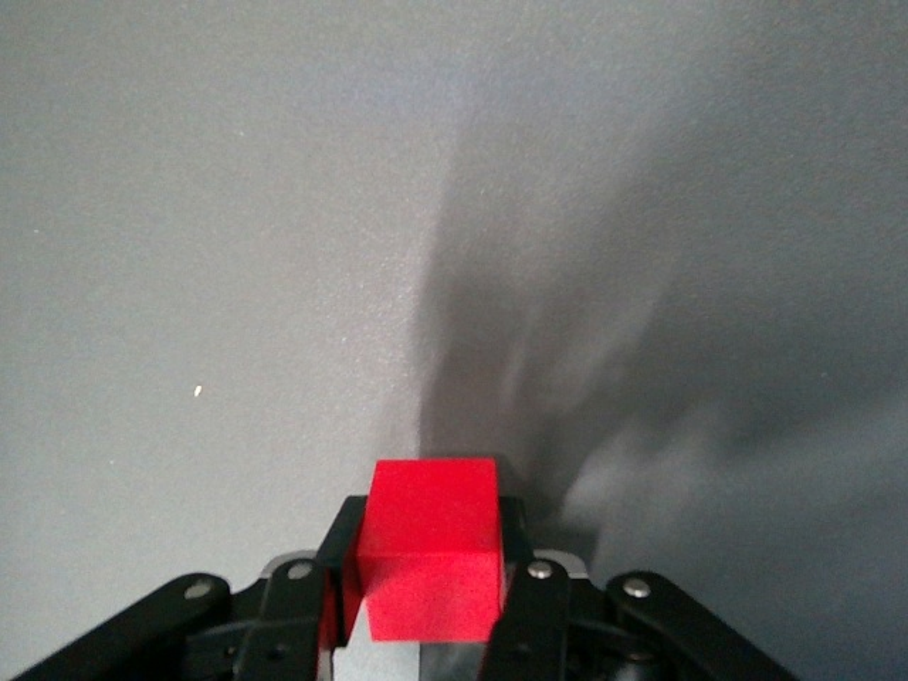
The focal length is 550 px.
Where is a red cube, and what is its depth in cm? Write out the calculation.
Position in the image: (430, 563)
Endpoints: (430, 460), (430, 641)
Size in pixels = 641 - 460 = 181 px
Actual size ~ 4.6 cm
Depth = focal length * actual size / size in pixels = 550 * 4.6 / 181 = 14.0 cm
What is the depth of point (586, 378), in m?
0.154
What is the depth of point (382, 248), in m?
0.154
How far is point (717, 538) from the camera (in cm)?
16.3
